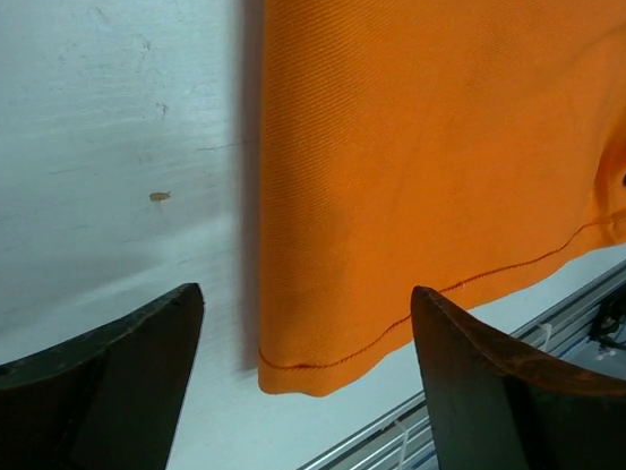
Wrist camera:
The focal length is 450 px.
[request] How much distance lies between point (26,424) and point (225,442), point to point? (Unit: cm)
[reply] 18.5 centimetres
[request] Please report the distance between the lens and point (225,442). (Unit: cm)
[reply] 22.9 centimetres
[request] Estimate the distance from the camera to point (333,430). (Unit: cm)
[reply] 28.9 centimetres
[request] Estimate the distance from the camera to point (385,430). (Unit: cm)
[reply] 34.3 centimetres
[request] What depth does the camera see point (229,0) at? (Unit: cm)
[reply] 14.0 centimetres
[request] In this picture, how far from the camera is point (104,180)? (Unit: cm)
[reply] 14.1 centimetres
[request] In the actual world, point (481,401) is how far from point (385,430)? (Unit: cm)
[reply] 29.0 centimetres
[request] Give an estimate of the distance between point (333,430) and point (229,0). (Unit: cm)
[reply] 25.4 centimetres
